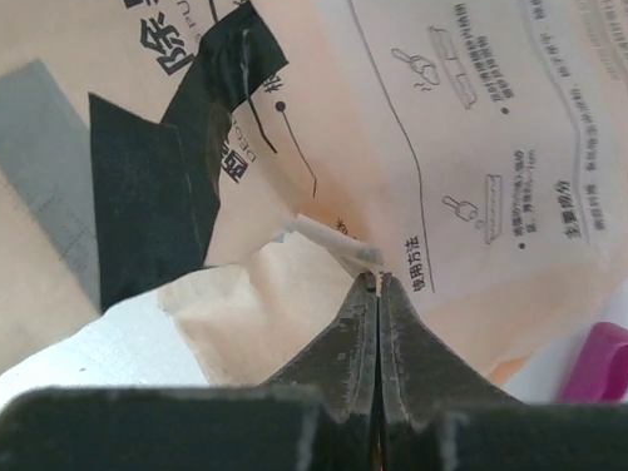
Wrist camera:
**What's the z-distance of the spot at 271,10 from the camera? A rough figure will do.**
14 centimetres

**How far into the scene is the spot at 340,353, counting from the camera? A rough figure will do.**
9 centimetres

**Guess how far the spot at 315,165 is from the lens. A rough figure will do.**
15 centimetres

